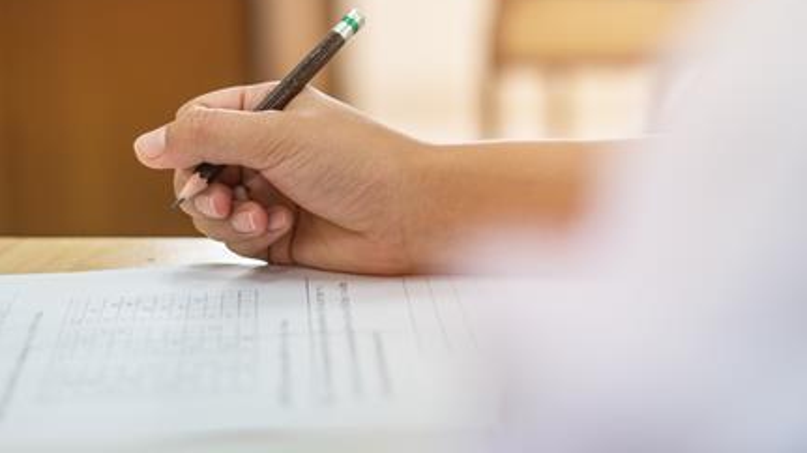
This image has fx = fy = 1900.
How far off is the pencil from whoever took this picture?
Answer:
87.2 centimetres
